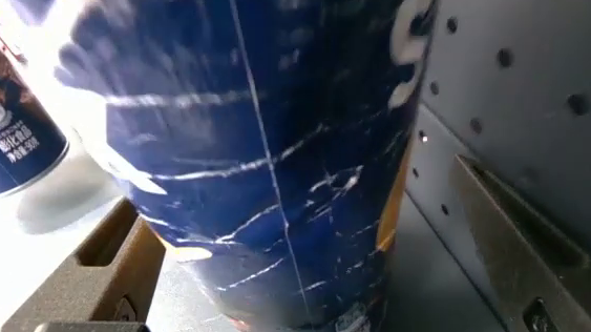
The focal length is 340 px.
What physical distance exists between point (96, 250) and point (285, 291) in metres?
0.048

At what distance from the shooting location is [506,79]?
0.329ft

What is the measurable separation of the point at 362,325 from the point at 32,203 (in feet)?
0.706

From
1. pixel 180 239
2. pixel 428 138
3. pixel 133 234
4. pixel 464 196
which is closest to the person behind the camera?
pixel 180 239

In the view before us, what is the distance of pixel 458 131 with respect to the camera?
12.8 centimetres

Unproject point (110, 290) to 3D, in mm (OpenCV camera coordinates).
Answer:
(-40, 27, 73)

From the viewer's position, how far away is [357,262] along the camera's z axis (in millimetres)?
79

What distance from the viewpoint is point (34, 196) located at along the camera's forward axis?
21.7cm

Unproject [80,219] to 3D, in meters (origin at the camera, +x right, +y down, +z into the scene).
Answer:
(-0.127, 0.031, 0.200)

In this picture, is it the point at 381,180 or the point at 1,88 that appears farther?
the point at 1,88

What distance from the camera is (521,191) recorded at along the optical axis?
0.106 m

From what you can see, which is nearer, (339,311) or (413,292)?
(339,311)

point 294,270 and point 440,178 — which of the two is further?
point 440,178

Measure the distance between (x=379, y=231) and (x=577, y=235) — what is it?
6.1 centimetres

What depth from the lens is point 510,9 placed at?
9.3cm

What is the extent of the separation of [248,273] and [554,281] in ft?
0.214

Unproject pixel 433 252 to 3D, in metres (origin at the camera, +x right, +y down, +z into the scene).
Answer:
(0.066, 0.041, 0.163)

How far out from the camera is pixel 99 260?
0.083m

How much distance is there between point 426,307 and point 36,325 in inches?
5.43

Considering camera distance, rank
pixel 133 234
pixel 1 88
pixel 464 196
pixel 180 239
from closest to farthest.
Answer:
pixel 180 239 < pixel 133 234 < pixel 464 196 < pixel 1 88

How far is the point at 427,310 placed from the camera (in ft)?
0.479

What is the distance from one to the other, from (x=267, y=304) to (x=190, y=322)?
9.1cm

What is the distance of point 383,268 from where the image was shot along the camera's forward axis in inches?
3.77
